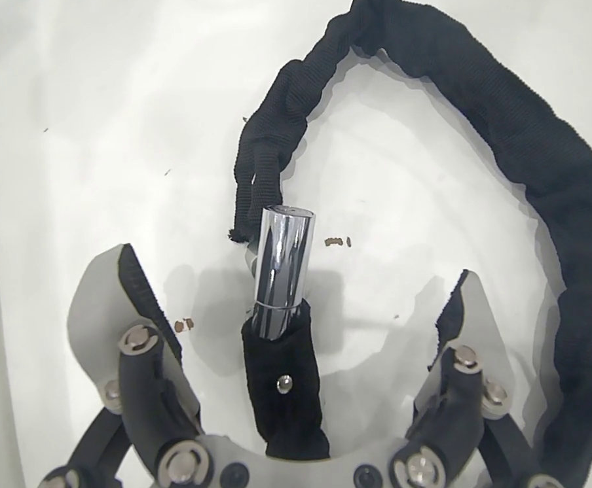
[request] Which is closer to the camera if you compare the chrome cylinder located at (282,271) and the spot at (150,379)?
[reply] Going with the spot at (150,379).
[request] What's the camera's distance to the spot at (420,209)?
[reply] Roughly 147 mm.
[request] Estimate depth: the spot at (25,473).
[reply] 137 mm.
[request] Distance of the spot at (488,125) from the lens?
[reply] 138 mm or so.
